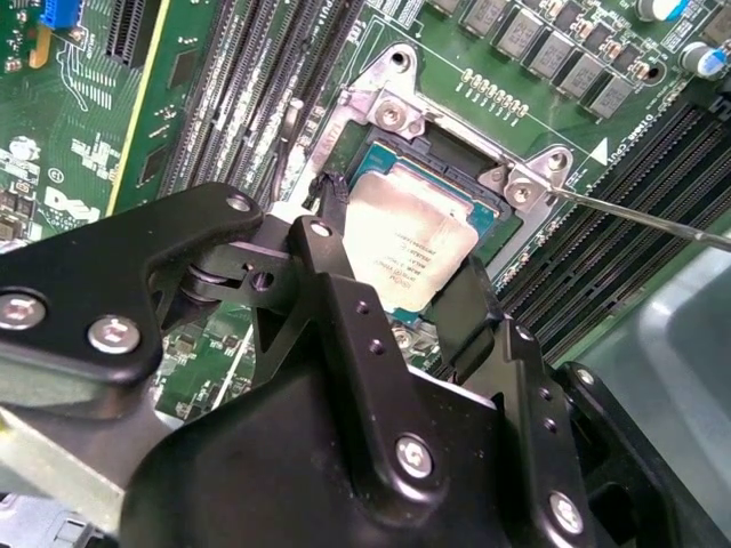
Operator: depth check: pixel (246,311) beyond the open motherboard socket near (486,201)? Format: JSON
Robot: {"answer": true}
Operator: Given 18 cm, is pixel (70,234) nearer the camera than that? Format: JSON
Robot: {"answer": true}
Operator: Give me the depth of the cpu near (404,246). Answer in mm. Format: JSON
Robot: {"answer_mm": 146}
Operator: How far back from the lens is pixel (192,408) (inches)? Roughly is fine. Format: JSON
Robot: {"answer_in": 8}
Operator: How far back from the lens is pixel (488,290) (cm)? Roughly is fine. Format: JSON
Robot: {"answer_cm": 14}
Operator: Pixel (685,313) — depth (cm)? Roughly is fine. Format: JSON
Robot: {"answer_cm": 15}
